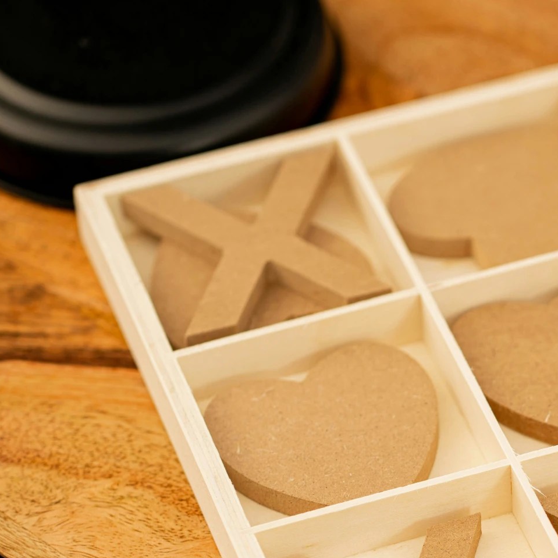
the mdf heart piece at (329,429) camera depth	66.9 cm.
depth of the point at (494,554)	65.2 cm.
the point at (258,550) or the point at (230,152) farther away	The point at (230,152).
